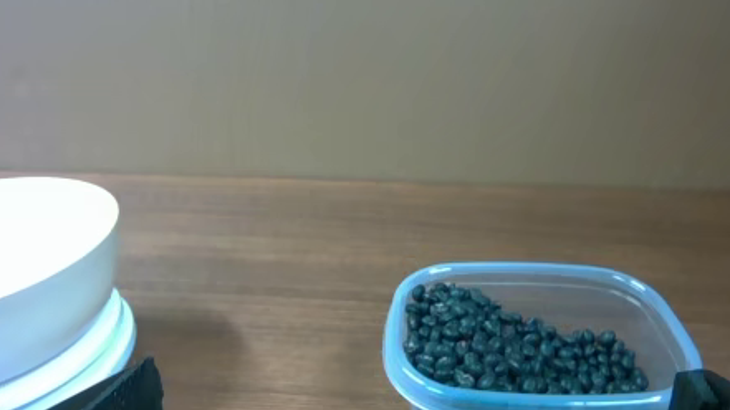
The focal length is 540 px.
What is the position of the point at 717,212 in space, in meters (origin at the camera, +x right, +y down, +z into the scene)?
(0.389, 0.008, 0.550)

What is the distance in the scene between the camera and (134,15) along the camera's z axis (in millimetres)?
587

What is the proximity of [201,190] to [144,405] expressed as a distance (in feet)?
1.800

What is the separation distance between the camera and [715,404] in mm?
79

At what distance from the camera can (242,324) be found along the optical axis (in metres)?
0.409

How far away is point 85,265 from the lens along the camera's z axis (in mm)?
309

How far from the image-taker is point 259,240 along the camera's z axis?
51.9 cm

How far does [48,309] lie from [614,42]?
541mm

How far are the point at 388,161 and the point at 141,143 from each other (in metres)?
0.288

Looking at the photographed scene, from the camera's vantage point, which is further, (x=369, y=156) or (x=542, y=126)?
(x=369, y=156)

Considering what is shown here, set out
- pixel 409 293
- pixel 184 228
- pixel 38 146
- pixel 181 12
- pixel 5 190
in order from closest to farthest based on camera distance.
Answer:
pixel 409 293 < pixel 5 190 < pixel 184 228 < pixel 181 12 < pixel 38 146

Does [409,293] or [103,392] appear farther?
[409,293]

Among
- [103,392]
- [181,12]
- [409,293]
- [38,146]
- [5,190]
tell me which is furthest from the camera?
[38,146]

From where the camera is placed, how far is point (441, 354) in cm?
27.5

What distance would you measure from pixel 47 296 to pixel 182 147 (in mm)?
379

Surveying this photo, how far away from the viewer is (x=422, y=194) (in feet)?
1.976

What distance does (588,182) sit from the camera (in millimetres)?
613

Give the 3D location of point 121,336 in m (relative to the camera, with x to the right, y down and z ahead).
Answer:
(-0.155, 0.085, 0.364)

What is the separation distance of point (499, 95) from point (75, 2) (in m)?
0.458

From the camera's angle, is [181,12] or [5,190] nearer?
[5,190]

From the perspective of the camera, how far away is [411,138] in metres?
0.613

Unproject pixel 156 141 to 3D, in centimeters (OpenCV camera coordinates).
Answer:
(-23.9, -7.4, 65.0)

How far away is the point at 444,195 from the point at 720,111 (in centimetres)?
32.5
